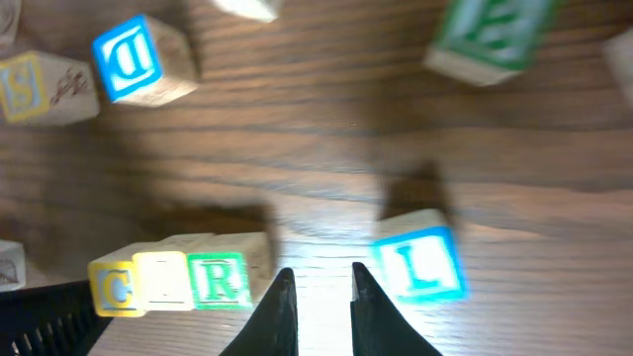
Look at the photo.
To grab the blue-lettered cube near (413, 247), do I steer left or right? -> right
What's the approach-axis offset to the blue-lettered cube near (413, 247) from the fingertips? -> 3.1 centimeters
